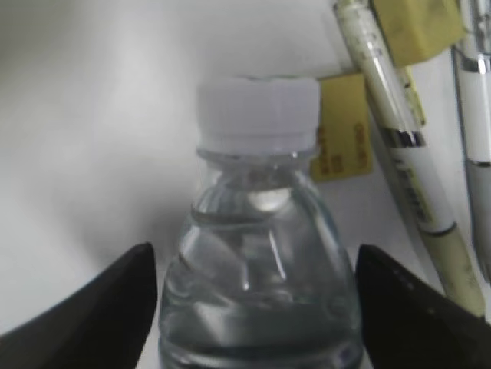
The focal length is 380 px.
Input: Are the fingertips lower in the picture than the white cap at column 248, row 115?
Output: yes
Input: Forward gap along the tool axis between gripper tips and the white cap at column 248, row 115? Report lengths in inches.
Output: 0.6in
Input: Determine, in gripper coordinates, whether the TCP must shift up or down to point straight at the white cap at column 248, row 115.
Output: up
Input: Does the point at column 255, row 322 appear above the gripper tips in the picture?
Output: no
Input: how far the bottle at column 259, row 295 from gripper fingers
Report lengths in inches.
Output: 0.7in
